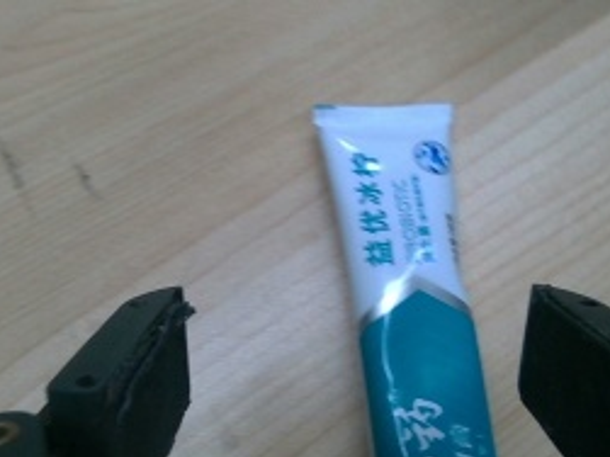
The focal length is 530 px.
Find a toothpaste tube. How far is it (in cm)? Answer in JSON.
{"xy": [387, 142], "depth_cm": 16.8}
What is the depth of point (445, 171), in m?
0.166
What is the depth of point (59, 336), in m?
0.170
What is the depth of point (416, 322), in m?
0.147
